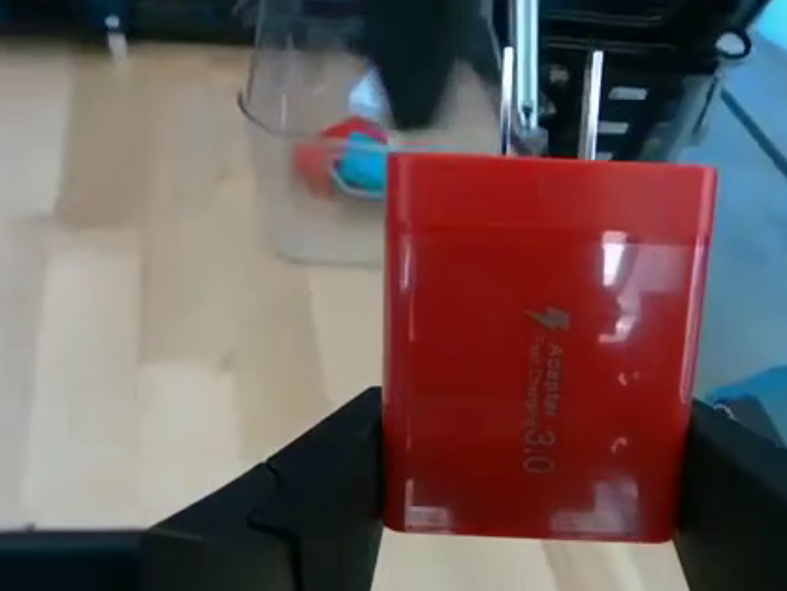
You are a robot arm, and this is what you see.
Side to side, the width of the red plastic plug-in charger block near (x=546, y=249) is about 4.4 cm.
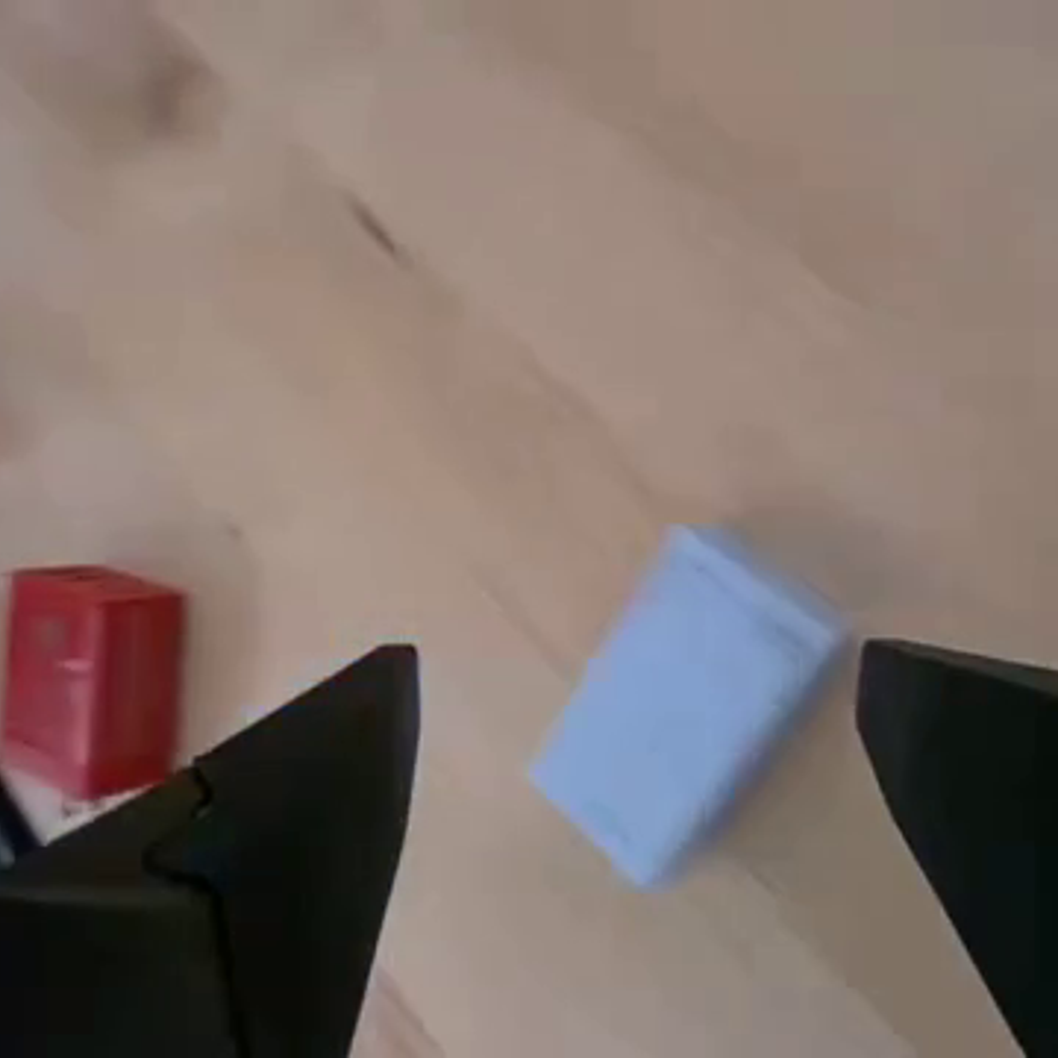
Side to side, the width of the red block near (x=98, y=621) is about 4.9 cm.
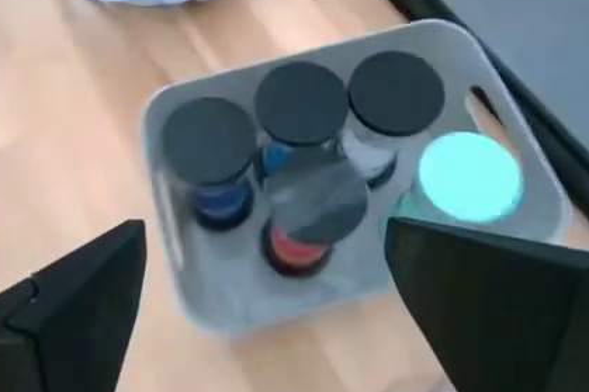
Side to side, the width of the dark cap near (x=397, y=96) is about 4.5 cm.
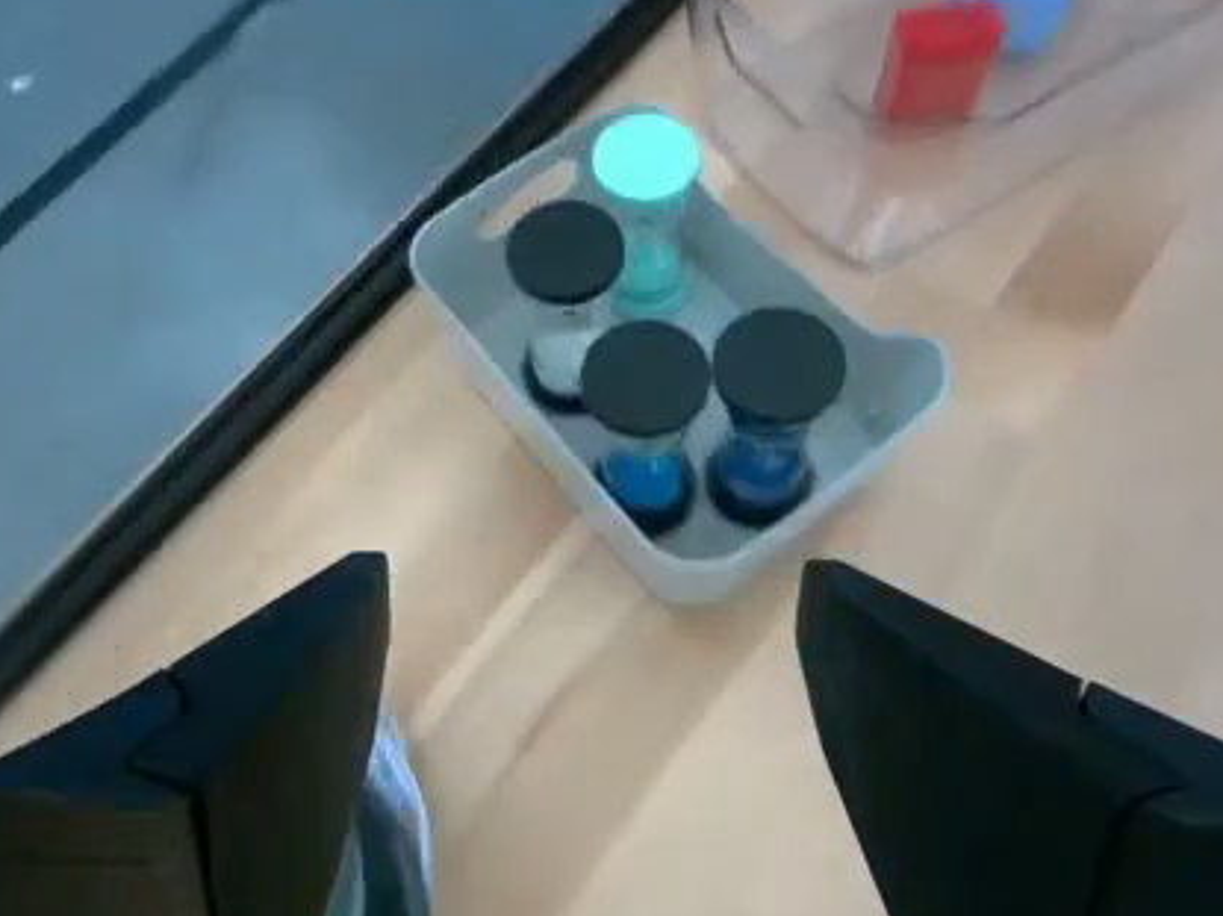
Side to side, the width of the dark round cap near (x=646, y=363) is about 4.5 cm.
